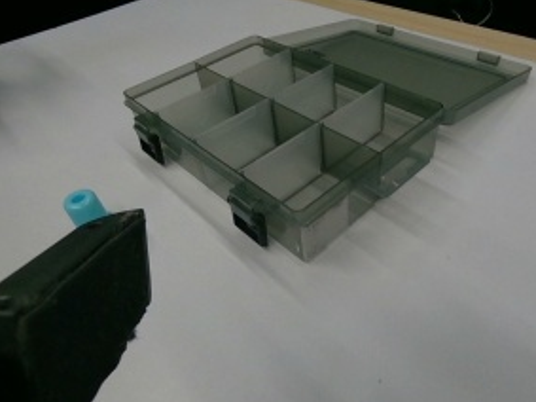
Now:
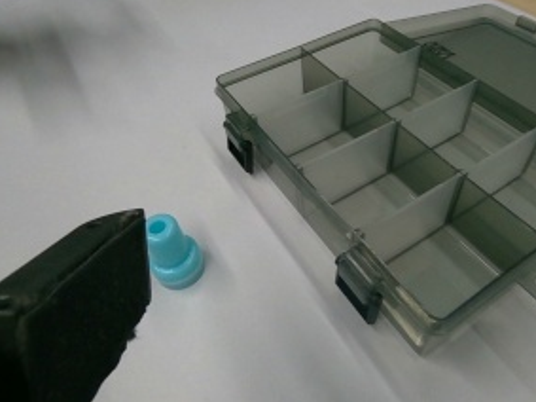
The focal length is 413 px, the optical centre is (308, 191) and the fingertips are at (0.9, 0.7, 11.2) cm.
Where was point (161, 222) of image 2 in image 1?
[81, 194]
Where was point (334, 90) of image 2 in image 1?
[222, 87]
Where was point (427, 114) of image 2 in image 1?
[297, 93]
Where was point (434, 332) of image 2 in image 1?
[301, 224]
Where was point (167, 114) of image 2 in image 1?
[87, 134]
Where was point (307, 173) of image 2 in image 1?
[201, 142]
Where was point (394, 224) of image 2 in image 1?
[273, 171]
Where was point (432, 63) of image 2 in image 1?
[306, 62]
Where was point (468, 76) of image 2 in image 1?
[327, 63]
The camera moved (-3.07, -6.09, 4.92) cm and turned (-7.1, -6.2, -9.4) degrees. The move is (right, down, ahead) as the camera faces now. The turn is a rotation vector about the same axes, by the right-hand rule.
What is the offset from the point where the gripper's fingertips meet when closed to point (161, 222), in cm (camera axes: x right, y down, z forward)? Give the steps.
In image 1: (81, 194)
Lens distortion: small
Corrected for the turn = (81, 194) rotated by (7.1, 6.2, 9.4) degrees = (140, 112)
Parallax in y = 112 - 222 = -110 px
Pixels from centre = 112 - 191 = -79 px
Depth = (focal length * move down - pixels from centre * move ahead) / parallax = (413 * (-6.09) - (-79) * 4.92) / (-110) = (-2515.17 - (-388.68)) / (-110) = -2126.49 / (-110) = 19.3 cm
Right of the camera = (x - centre x) * depth / focal length = (161 - 308) * 19.3 / 413 = -6.9 cm
Down from the camera = (y - centre y) * depth / focal length = (222 - 191) * 19.3 / 413 = 1.4 cm
Offset = (right, down, depth) - fingertips = (-6.9, 1.4, 19.3) - (0.9, 0.7, 11.2) = (-7.8, 0.7, 8.1) cm
Between the fingers? no
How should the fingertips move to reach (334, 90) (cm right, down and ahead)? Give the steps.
In image 1: (222, 87)
Lens distortion: small
Corrected for the turn = (222, 87) rotated by (7.1, 6.2, 9.4) degrees = (288, 23)
Parallax in y = 23 - 90 = -67 px
Pixels from centre = 23 - 191 = -168 px
Depth = (focal length * move down - pixels from centre * move ahead) / parallax = (413 * (-6.09) - (-168) * 4.92) / (-67) = (-2515.17 - (-826.56)) / (-67) = -1688.61 / (-67) = 25.2 cm
Right of the camera = (x - centre x) * depth / focal length = (334 - 308) * 25.2 / 413 = 1.6 cm
Down from the camera = (y - centre y) * depth / focal length = (90 - 191) * 25.2 / 413 = -6.2 cm
Offset = (right, down, depth) - fingertips = (1.6, -6.2, 25.2) - (0.9, 0.7, 11.2) = (0.7, -6.9, 14.0) cm
Between the fingers? no
